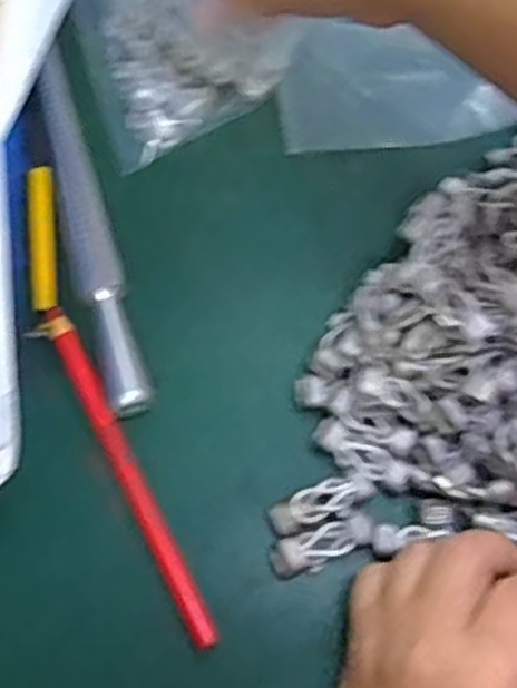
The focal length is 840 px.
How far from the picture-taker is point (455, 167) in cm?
45.3

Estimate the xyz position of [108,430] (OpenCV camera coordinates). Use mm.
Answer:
(-71, 39, 394)

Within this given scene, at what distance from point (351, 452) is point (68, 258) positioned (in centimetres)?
17.0

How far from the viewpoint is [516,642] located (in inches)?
12.80

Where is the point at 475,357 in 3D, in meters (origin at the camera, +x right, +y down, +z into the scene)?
(0.097, 0.004, 0.391)

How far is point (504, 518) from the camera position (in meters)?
0.387

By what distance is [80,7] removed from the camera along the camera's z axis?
47.8 centimetres

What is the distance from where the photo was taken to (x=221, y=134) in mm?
453

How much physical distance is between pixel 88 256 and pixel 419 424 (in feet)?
0.592

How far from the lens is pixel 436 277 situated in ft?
1.278

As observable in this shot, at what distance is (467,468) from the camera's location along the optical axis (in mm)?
397

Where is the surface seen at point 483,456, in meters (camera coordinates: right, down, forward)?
(0.100, 0.049, 0.395)

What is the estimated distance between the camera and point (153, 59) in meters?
0.462

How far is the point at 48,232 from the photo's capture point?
42.8 cm

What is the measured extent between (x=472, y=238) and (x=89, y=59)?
0.238 m

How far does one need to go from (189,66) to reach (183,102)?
2.1cm
